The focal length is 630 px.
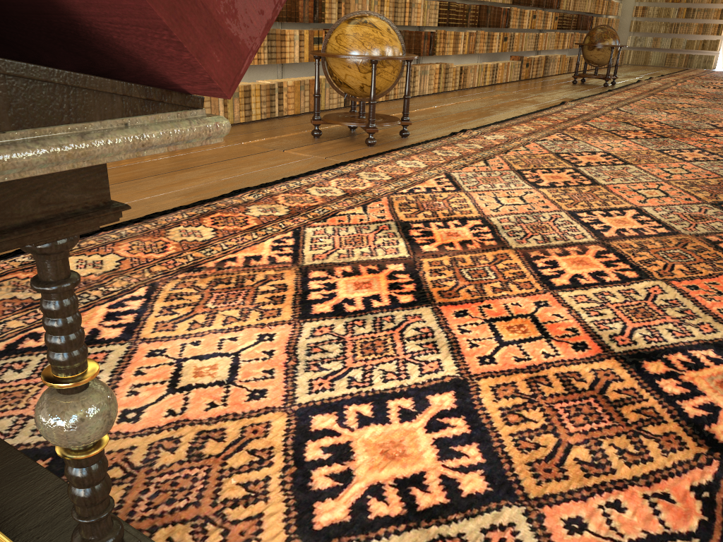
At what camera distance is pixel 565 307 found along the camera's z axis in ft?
10.6

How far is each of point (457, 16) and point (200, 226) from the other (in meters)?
11.1

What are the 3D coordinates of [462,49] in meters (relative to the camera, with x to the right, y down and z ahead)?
(2.25, -5.23, 14.01)

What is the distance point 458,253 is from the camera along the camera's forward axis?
3.92m

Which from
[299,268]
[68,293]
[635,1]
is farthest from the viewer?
[635,1]

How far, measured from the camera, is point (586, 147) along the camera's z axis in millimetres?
7485

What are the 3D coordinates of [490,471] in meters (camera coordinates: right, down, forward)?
(0.42, 0.61, 2.03)

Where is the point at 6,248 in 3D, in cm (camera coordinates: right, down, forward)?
(-57, -6, 100)

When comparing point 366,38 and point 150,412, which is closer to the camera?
point 150,412

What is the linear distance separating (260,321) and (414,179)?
122 inches

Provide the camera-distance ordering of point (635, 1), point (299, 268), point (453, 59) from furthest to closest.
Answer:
point (635, 1)
point (453, 59)
point (299, 268)

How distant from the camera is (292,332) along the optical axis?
9.38 feet

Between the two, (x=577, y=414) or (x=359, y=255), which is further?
(x=359, y=255)

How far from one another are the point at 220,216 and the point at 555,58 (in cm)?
1640

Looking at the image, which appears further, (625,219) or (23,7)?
(625,219)

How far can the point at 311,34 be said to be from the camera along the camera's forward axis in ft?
31.6

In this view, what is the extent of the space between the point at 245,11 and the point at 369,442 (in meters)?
1.51

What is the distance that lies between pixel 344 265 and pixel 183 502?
2010 millimetres

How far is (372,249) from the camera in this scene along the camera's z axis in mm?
3939

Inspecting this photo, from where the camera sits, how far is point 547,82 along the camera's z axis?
16388 mm

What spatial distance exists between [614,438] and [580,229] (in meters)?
2.56

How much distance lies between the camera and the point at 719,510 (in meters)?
1.89

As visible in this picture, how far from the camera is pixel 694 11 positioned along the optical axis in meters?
24.5
